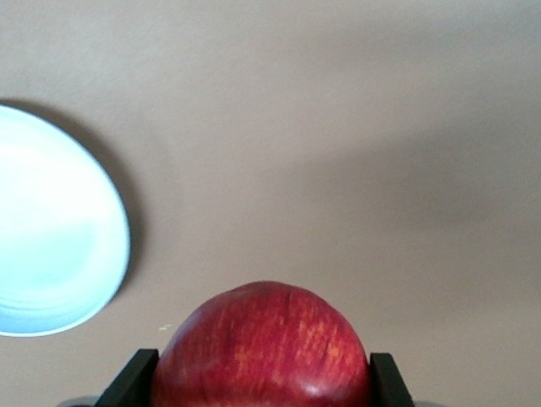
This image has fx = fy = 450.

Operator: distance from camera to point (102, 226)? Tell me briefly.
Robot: It's about 37.7 cm away.
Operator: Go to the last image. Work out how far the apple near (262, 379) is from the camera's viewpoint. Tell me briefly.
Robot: I'd estimate 11.5 cm.
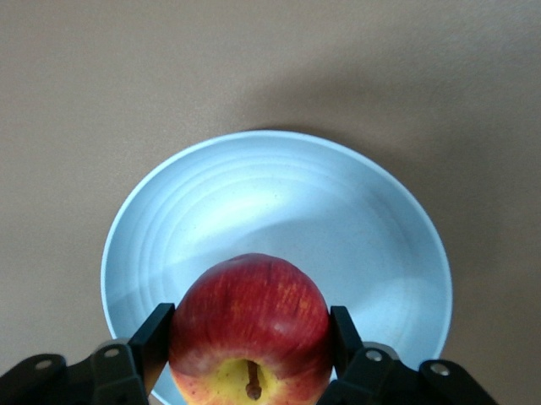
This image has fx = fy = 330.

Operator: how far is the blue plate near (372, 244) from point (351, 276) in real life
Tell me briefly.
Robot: It comes to 2.4 cm.
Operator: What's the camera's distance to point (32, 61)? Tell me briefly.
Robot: Estimated at 19.1 cm.
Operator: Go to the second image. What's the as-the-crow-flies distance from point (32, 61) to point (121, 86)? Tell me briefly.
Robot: Around 5.5 cm, point to point.
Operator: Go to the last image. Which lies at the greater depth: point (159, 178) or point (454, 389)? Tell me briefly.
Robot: Point (159, 178) is further.
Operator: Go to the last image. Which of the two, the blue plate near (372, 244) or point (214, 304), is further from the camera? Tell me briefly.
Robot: The blue plate near (372, 244) is the farther one.
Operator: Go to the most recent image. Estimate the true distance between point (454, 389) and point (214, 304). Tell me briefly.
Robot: Around 8.0 cm.
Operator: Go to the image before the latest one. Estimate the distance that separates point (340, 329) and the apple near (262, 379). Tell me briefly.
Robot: About 3.0 cm apart.
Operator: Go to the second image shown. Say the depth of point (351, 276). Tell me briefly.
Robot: Approximately 19.9 cm.
